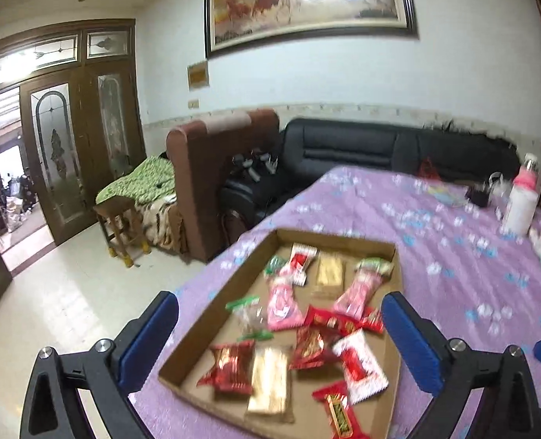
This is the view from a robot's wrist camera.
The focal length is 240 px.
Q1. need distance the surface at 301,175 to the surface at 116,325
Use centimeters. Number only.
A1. 156.6

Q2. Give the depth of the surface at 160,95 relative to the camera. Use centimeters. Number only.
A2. 252.2

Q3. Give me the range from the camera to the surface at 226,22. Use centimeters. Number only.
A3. 170.5

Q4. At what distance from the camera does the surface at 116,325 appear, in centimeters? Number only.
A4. 114.3

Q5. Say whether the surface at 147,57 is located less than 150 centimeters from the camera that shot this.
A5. no

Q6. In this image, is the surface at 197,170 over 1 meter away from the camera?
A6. yes

